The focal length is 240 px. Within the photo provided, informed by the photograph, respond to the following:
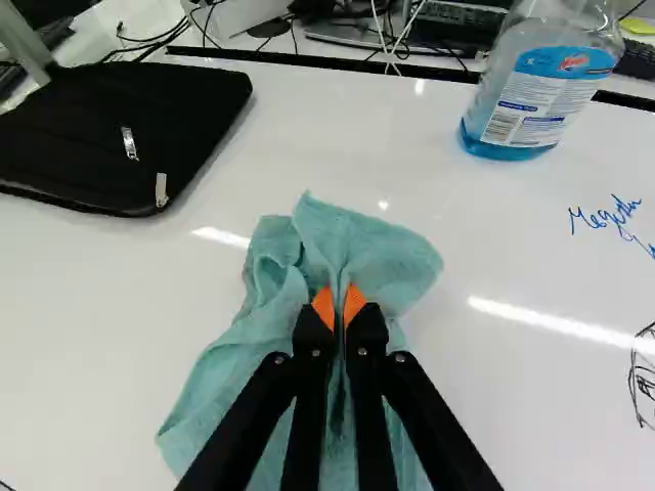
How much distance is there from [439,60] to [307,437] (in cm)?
53.8

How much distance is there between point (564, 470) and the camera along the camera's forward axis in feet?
0.521

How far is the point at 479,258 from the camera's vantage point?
23.8 cm

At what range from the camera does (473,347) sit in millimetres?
200

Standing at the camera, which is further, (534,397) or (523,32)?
(523,32)

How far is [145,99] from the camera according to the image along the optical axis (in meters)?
0.294

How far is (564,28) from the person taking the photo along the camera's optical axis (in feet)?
0.626

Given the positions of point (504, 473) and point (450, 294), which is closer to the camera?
point (504, 473)

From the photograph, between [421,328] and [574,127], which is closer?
[421,328]

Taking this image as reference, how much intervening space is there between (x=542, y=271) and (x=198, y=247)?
0.342 metres

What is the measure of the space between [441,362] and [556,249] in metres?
0.169

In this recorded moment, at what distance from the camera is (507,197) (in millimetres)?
273

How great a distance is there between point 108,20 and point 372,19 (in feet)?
2.455

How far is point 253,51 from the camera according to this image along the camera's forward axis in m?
0.446

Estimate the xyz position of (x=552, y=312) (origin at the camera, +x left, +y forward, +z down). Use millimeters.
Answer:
(-188, 211, 51)

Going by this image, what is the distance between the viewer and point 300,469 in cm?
8.0

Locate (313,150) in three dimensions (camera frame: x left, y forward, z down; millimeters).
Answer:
(30, 319, -135)
